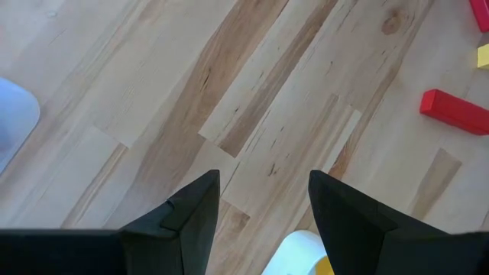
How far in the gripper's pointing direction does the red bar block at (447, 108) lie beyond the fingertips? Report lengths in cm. 16
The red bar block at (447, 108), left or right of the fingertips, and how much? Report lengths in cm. right: 20
